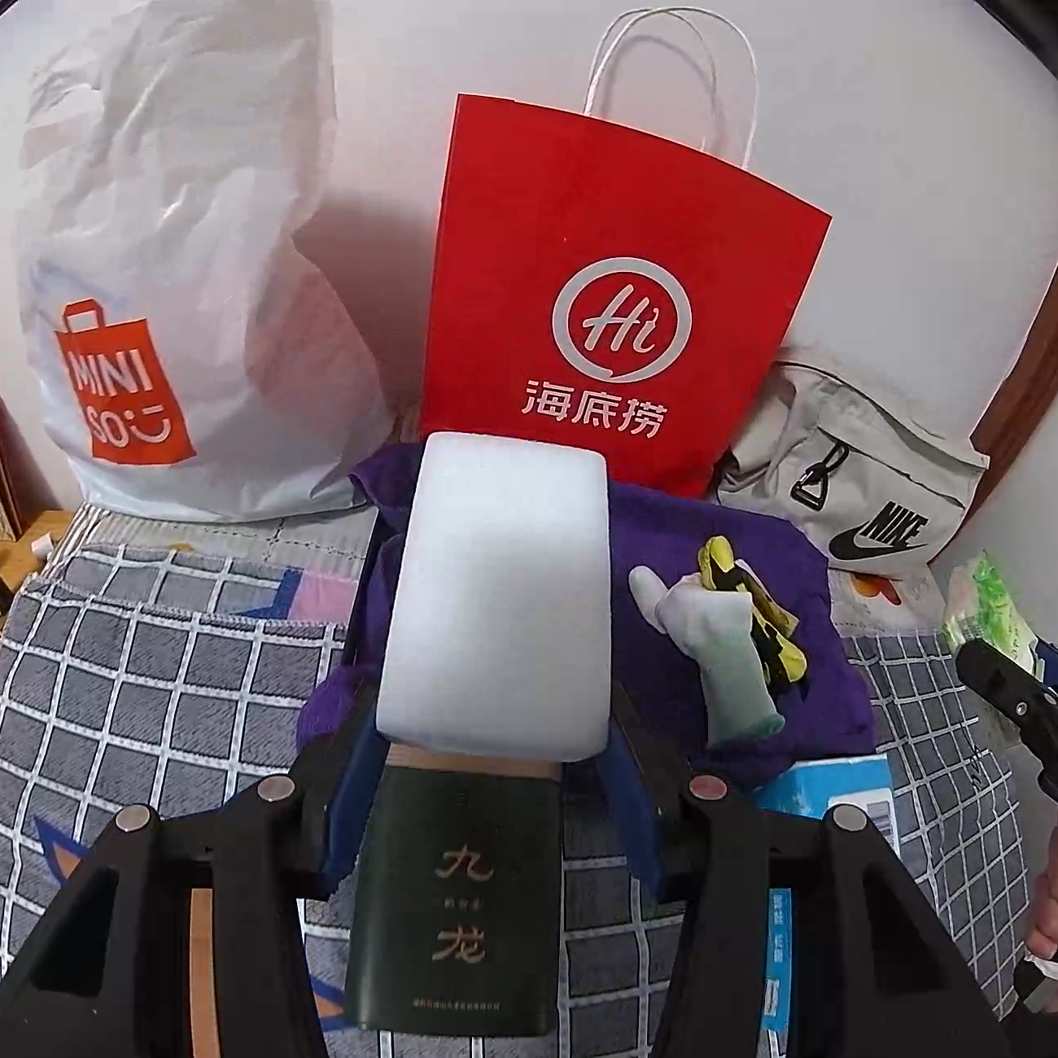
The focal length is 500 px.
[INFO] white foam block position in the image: x=501, y=594
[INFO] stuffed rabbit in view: NO
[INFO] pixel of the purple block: not visible
